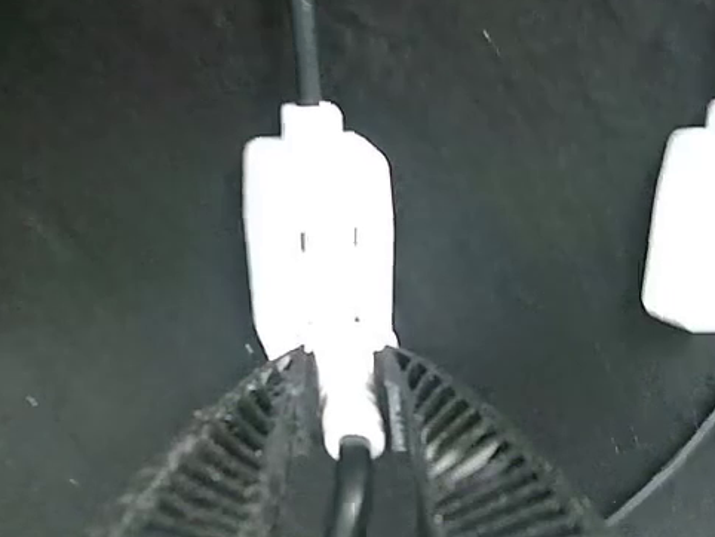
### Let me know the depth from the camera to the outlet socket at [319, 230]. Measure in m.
0.146 m.

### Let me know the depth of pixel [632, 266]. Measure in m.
0.181 m.

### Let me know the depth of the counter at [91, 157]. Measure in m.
0.148 m.

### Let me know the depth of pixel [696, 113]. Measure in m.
0.170 m.

